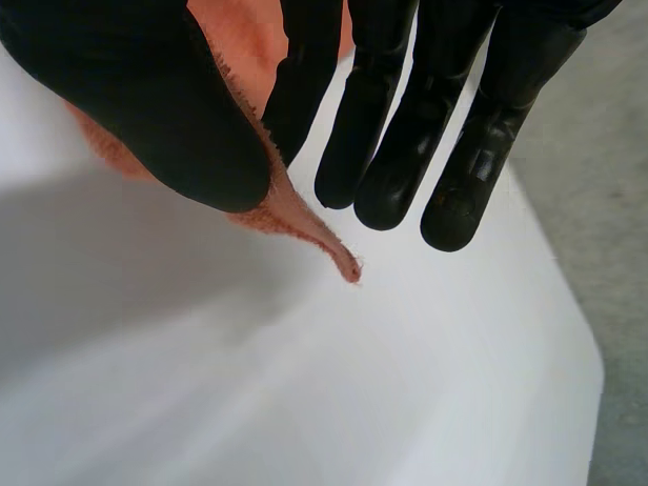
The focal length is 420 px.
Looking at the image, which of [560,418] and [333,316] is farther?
[560,418]

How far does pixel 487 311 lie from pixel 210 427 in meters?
0.301

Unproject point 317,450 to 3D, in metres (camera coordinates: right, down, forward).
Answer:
(-0.004, 0.111, 0.221)

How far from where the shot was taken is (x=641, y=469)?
0.667 metres

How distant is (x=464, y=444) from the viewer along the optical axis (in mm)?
310

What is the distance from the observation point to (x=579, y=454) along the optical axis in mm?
459

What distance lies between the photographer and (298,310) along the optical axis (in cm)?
24.4

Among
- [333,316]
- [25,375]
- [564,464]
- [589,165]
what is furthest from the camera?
[589,165]

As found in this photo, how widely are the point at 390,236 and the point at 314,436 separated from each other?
16.8 cm

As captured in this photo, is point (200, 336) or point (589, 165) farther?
point (589, 165)

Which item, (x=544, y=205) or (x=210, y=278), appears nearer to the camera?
(x=210, y=278)

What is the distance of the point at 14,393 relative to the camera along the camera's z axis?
0.482ft

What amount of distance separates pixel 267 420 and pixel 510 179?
534mm

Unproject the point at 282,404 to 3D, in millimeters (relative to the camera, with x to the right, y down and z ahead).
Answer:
(-22, 84, 216)

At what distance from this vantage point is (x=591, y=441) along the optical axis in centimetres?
49.8

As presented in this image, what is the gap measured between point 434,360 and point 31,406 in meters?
0.256

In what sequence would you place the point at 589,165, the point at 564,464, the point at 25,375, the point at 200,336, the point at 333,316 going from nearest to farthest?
the point at 25,375 → the point at 200,336 → the point at 333,316 → the point at 564,464 → the point at 589,165

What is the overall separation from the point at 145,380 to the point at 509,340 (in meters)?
0.360

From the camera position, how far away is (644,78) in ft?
1.653

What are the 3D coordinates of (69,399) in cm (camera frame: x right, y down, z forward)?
(-9.7, 5.9, 15.6)

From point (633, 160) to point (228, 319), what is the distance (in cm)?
57.6

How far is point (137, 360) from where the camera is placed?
0.572 ft

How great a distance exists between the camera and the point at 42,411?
0.495ft
